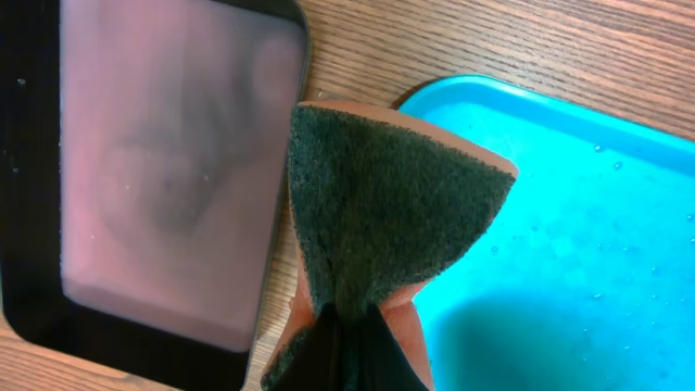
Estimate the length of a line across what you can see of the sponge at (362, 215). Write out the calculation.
Real span ~ 5.3 cm
Endpoints: (291, 209), (487, 226)
Span in the image = sqrt((487 - 291)**2 + (226 - 209)**2) = 197 px
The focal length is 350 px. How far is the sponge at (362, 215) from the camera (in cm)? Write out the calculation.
Depth = focal length * real span / span in the image = 350 * 5.3 / 197 = 9.4 cm
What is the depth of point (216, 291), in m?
0.274
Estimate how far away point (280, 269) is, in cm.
26.5
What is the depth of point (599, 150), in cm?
21.1
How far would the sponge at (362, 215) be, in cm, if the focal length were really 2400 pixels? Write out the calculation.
Depth = focal length * real span / span in the image = 2400 * 5.3 / 197 = 64.6 cm
